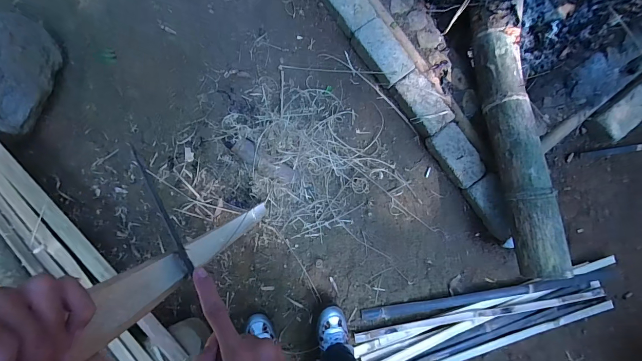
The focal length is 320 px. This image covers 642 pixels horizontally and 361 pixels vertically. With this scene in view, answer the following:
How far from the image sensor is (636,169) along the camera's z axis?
112.9cm

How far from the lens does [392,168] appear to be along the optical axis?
1.071 meters

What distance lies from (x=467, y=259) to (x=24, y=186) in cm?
128.9

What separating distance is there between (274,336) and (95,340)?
2.793 feet

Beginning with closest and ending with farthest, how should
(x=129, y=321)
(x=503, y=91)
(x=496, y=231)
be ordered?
(x=129, y=321) < (x=503, y=91) < (x=496, y=231)

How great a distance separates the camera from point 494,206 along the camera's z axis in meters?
1.021

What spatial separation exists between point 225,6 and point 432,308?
121.5cm

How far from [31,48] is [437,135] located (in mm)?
1177

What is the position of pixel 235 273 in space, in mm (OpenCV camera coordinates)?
(-267, 290, 982)

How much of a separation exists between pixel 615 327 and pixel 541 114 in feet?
2.689

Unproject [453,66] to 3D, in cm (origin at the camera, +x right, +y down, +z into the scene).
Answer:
(44.5, -38.4, 106.6)

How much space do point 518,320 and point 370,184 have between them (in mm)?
670

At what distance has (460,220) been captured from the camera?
108.6 cm

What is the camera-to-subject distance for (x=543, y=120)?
1068mm

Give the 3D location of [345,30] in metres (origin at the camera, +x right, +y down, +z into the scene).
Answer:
(0.082, -0.499, 1.051)

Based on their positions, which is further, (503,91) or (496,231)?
(496,231)

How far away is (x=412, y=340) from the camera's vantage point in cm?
102.9

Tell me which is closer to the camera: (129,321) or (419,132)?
(129,321)

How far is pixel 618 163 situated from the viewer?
1131 millimetres

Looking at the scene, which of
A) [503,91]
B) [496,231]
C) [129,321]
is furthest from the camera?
[496,231]

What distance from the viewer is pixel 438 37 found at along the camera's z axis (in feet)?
3.514

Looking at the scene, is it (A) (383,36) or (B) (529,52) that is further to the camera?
(B) (529,52)

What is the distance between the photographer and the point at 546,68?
3.755 feet
